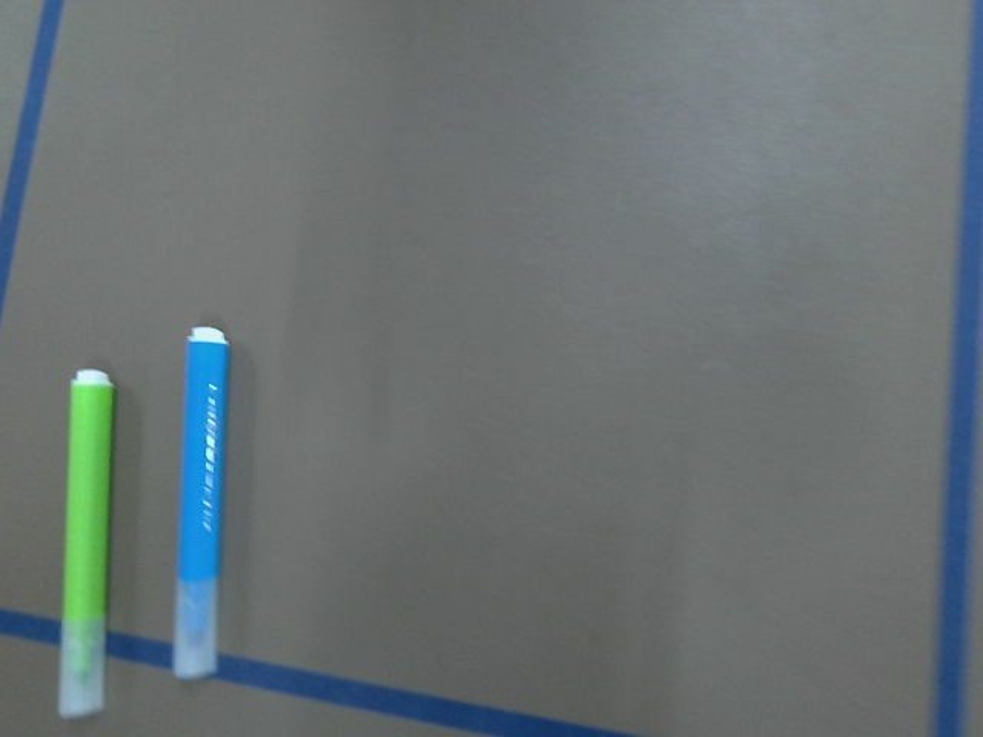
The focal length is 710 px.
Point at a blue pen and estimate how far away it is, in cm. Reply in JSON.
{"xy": [200, 538], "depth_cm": 27.7}
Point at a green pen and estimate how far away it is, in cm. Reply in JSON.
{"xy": [89, 418], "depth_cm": 28.8}
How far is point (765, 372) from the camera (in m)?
0.269
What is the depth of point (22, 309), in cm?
31.2
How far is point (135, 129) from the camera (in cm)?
31.6
